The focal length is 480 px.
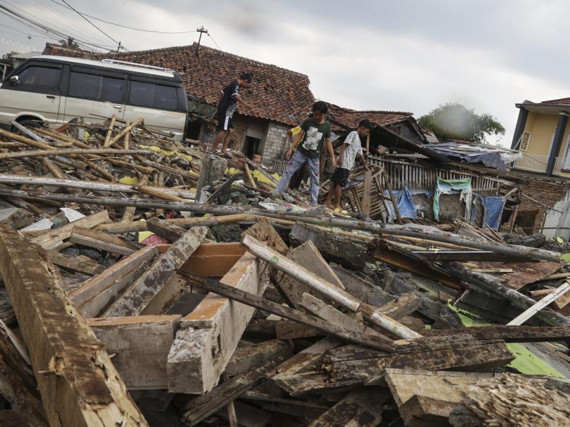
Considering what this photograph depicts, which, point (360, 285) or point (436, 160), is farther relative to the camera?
point (436, 160)

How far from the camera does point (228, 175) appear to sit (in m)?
8.52

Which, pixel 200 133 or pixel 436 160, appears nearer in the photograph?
pixel 436 160

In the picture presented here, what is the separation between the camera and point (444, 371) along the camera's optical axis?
2.62 metres

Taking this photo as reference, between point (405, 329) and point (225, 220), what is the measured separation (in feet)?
8.47

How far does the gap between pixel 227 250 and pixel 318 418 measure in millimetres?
1341

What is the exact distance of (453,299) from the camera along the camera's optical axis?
4793 millimetres

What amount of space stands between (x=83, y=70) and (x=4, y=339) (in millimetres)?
10301

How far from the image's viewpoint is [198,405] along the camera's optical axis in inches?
93.9

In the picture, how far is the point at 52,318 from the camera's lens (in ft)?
5.60

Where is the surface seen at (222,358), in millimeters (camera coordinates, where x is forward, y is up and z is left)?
(2184, -666, 286)

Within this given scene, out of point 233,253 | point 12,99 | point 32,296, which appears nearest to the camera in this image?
point 32,296

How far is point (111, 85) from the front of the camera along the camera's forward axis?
11033 millimetres

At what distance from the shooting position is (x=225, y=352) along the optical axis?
228cm

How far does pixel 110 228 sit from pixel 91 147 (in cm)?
437

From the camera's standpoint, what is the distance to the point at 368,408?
94.6 inches

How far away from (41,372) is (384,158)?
1592 centimetres

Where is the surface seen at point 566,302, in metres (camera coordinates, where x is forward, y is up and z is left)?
(5.00, -0.92, -2.89)

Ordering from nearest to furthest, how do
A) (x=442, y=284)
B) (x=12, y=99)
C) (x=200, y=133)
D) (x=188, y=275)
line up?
1. (x=188, y=275)
2. (x=442, y=284)
3. (x=12, y=99)
4. (x=200, y=133)

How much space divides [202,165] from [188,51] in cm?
2425

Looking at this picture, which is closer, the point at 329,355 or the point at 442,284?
the point at 329,355

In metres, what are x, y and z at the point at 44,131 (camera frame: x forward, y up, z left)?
(8.78, 1.54, 4.50)

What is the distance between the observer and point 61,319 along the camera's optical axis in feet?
5.66
